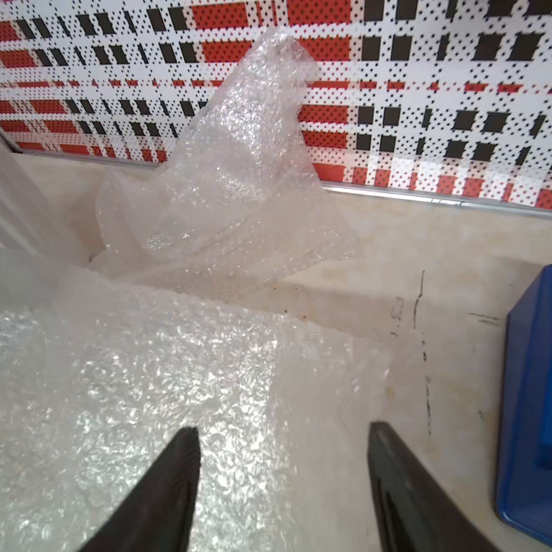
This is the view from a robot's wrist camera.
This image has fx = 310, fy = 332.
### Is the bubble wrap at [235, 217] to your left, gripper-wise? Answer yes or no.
yes

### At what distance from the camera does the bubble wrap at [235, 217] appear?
15.1 in

